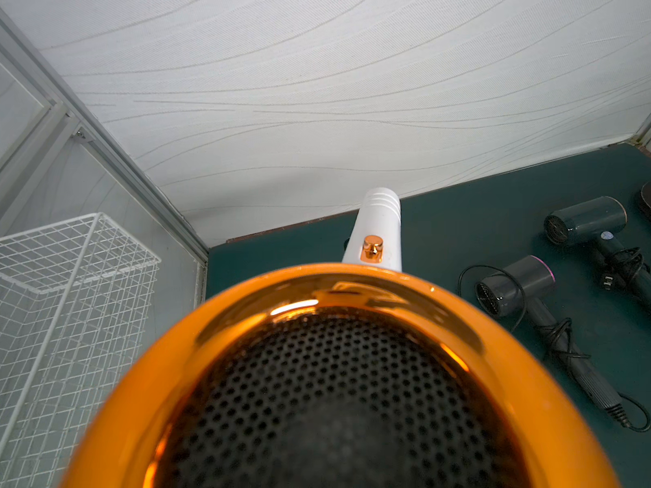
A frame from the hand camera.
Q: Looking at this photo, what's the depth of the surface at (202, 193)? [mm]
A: It's 589mm away.
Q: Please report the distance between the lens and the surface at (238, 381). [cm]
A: Maybe 7.1cm.
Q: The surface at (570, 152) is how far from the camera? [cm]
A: Depth: 67.9cm.
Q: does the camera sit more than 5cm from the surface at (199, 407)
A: yes
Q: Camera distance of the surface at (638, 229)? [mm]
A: 543mm from the camera.
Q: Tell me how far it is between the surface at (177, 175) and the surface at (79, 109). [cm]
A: About 15.9cm.
